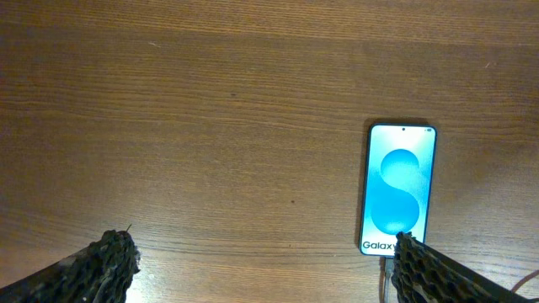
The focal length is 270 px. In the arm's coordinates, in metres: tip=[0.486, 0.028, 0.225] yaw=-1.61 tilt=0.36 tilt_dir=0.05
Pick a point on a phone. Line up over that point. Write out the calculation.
Phone: at (401, 148)
Where the gripper would land: (275, 162)
Error right in the image ≈ 0.144 m
Error up in the image ≈ 0.019 m
Image right, in the arm's axes = (cos(yaw), sin(yaw)) = (cos(-1.61), sin(-1.61)) = (-0.039, -0.999)
Image up, in the arm's axes = (-sin(yaw), cos(yaw)) = (0.999, -0.039)
Move = error right × image right + error up × image up = 0.144 × (-0.039, -0.999) + 0.019 × (0.999, -0.039) = (0.013, -0.145) m
New position = tip + move = (0.486, 0.028) + (0.013, -0.145) = (0.499, -0.117) m
Length of the move = √(0.013² + (-0.145)²) = 0.146 m
Already lined up (within 0.02 m)? 0.146 ≥ 0.02, so no
